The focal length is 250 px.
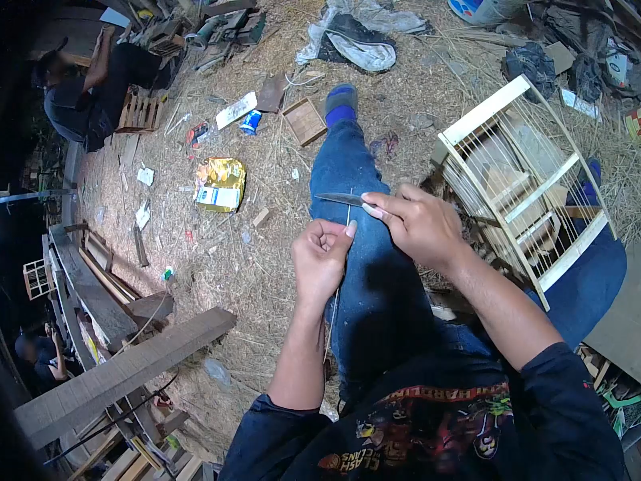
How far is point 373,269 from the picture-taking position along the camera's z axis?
0.360 m

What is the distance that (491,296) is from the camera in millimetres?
253

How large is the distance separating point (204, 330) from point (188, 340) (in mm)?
89

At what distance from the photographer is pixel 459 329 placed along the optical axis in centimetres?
43.3

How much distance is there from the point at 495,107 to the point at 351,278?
1.165 ft

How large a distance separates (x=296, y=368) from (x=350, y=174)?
0.305m

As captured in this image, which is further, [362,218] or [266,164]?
[266,164]

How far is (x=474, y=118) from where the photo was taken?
11.19 inches

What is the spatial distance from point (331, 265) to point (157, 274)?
1.320 meters

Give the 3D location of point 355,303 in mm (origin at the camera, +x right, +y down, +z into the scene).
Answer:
(53, 98, 372)

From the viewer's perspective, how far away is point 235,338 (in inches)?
38.93

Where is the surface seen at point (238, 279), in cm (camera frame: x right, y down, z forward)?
(-34.6, 16.0, 98.3)

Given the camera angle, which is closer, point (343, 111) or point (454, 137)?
point (454, 137)

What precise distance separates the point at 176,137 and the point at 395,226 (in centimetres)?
128.8

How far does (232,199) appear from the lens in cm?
94.0

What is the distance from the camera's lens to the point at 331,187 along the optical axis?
0.358 m

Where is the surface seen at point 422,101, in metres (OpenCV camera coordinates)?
(0.326, -0.473, 0.685)

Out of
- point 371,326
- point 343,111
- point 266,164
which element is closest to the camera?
point 371,326

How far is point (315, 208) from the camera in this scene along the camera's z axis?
410mm

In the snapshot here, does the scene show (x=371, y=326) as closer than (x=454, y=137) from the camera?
No

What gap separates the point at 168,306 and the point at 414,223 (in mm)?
1286

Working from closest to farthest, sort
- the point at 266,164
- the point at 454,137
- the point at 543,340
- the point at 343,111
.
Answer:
1. the point at 543,340
2. the point at 454,137
3. the point at 343,111
4. the point at 266,164

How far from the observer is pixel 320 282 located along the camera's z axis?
32.1cm
